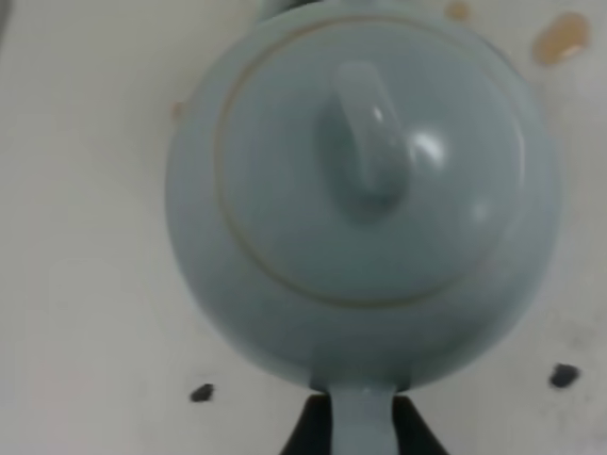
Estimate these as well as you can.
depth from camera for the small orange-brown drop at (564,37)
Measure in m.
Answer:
Roughly 0.239 m.
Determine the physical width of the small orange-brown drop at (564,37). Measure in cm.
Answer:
Roughly 1.4 cm.
